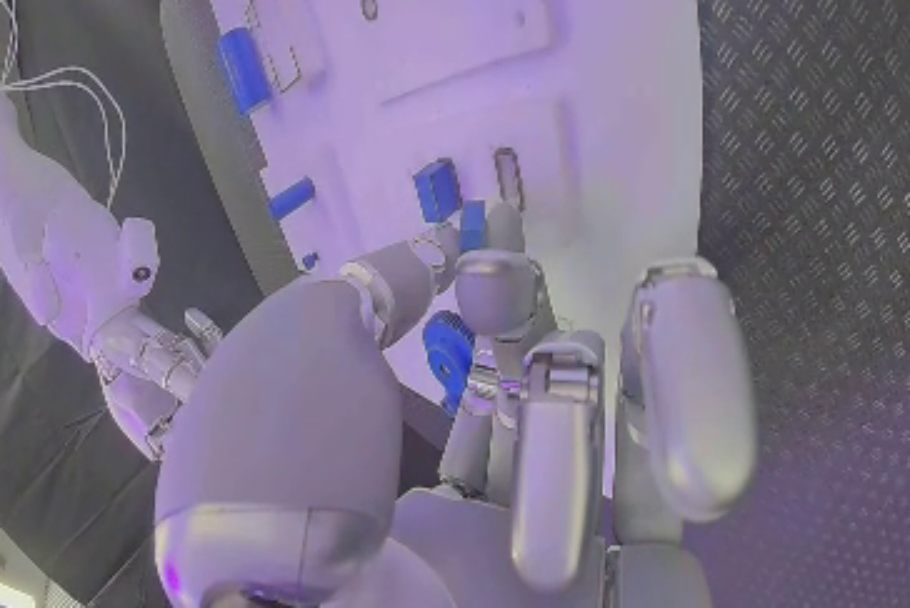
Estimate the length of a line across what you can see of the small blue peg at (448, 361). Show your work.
Actual span ≈ 7.4 cm
Edge pixels: (448, 311), (448, 414)
Span in pixels = 414 - 311 = 103 px
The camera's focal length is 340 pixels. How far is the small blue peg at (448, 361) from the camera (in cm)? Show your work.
Depth = focal length × actual span / span in pixels = 340 × 7.4 / 103 = 24.4 cm
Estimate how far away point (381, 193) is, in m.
0.22
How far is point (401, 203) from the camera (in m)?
0.21
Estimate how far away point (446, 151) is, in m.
0.16
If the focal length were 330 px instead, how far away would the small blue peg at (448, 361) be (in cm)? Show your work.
Depth = focal length × actual span / span in pixels = 330 × 7.4 / 103 = 23.7 cm
